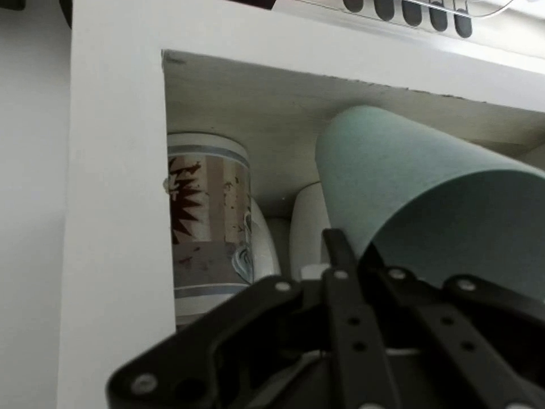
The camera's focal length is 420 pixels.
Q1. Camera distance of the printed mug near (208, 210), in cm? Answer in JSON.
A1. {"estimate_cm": 26.0}

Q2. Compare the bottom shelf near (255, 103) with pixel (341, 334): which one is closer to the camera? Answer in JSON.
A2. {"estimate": "pixel (341, 334)"}

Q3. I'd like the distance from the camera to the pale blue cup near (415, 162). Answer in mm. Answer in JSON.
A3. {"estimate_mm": 153}

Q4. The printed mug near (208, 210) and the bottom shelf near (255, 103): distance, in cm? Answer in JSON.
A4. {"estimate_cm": 7.2}

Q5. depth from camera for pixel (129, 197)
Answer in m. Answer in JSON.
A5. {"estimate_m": 0.165}

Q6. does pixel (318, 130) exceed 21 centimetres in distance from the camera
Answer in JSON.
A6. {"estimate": true}

